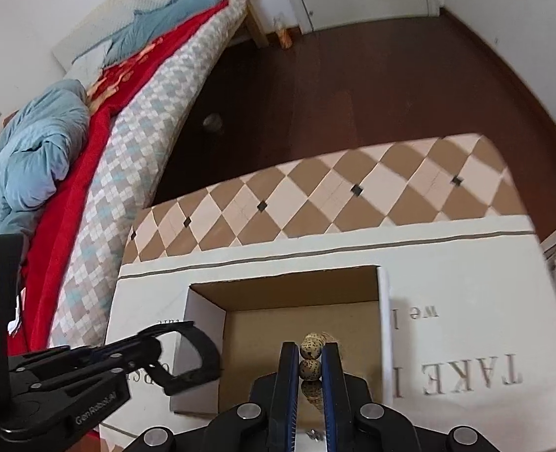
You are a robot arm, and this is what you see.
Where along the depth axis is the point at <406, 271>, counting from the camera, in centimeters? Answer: Approximately 27.5 cm.
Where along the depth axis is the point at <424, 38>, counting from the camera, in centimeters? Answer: Approximately 132.1 cm.
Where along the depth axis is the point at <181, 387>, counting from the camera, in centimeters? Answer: Approximately 17.4 cm.
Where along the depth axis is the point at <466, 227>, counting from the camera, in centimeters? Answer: Approximately 27.4 cm.
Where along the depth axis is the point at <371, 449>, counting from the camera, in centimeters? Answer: Approximately 5.6 cm.
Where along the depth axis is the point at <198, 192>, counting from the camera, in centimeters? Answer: Approximately 45.6 cm.
